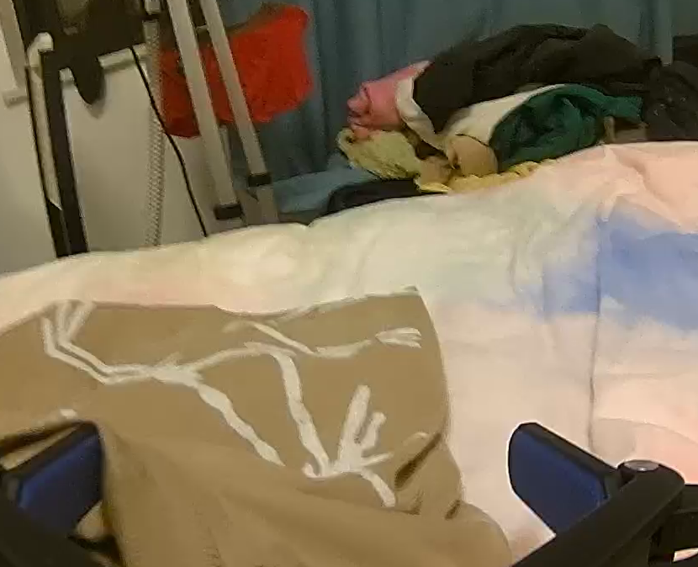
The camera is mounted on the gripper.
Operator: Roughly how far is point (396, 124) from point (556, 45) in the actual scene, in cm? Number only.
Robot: 37
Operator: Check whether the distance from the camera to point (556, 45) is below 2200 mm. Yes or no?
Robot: Yes
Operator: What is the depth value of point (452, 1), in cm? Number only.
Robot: 138
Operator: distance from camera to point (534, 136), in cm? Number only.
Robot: 104
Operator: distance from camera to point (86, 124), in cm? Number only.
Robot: 158
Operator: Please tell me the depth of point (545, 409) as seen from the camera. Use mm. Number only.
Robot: 274
